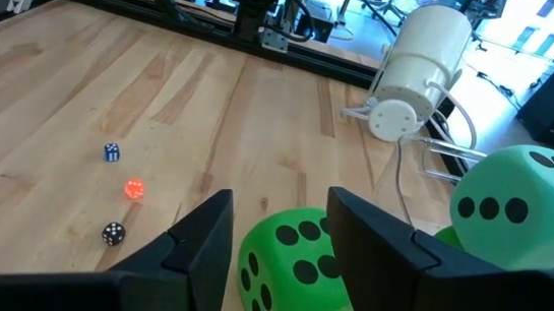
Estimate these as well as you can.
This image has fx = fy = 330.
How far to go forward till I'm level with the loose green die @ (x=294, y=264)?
3.2 inches or so.

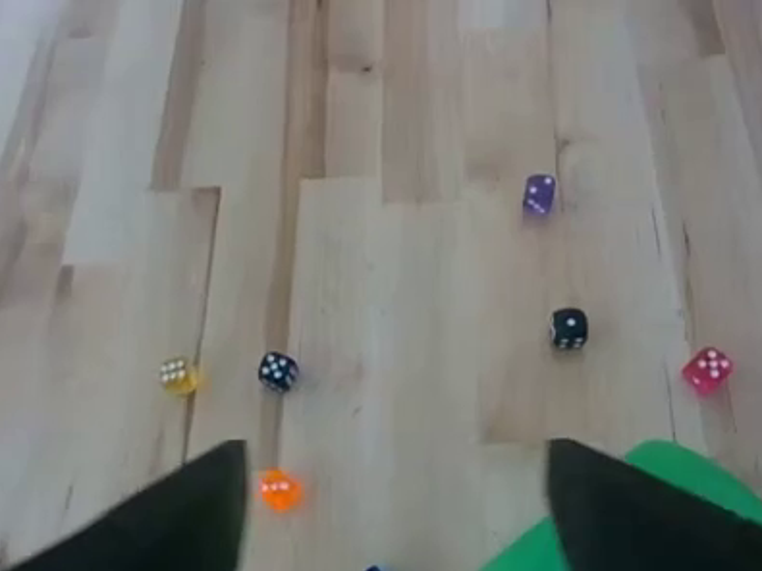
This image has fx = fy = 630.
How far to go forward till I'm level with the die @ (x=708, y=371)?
5.3 inches or so.

